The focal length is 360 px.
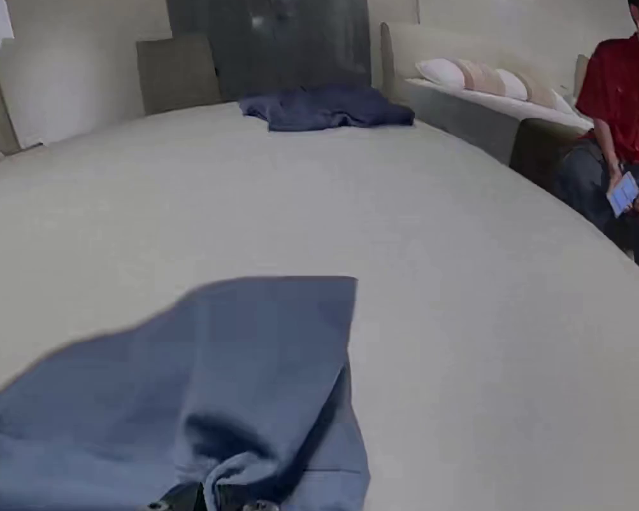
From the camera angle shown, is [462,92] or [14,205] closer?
[14,205]

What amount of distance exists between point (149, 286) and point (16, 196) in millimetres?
495

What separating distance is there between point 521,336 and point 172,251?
0.893 feet

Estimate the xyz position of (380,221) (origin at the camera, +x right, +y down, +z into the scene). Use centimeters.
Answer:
(5.7, -3.3, 34.3)

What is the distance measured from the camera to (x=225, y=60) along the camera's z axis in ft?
7.913

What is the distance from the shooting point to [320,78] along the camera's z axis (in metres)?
2.697

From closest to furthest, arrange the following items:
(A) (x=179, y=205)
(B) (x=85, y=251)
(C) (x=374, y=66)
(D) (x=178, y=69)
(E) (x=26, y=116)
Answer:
(B) (x=85, y=251) < (A) (x=179, y=205) < (D) (x=178, y=69) < (E) (x=26, y=116) < (C) (x=374, y=66)

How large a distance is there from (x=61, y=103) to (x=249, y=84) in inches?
54.25

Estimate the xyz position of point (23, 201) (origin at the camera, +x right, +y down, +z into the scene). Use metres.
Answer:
(-0.473, -0.121, 0.462)

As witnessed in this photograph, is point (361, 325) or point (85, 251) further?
point (85, 251)

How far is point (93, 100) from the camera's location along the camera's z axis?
215.5 cm

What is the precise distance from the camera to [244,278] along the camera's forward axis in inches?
9.95

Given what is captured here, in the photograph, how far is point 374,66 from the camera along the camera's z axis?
274.9cm

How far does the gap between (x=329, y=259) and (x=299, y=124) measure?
0.472m

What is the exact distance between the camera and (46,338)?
0.189 m

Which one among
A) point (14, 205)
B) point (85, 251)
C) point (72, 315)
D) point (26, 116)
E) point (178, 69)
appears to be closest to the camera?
point (72, 315)

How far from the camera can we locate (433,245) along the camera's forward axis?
0.312 meters

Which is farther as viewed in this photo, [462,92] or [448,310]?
[462,92]

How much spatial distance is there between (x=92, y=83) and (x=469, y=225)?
272.6 centimetres

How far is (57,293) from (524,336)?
34.7cm

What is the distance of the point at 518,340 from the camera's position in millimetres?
219

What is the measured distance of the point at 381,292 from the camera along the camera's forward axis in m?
0.248

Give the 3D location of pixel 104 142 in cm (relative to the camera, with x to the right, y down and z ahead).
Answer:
(-50.5, -31.2, 77.8)
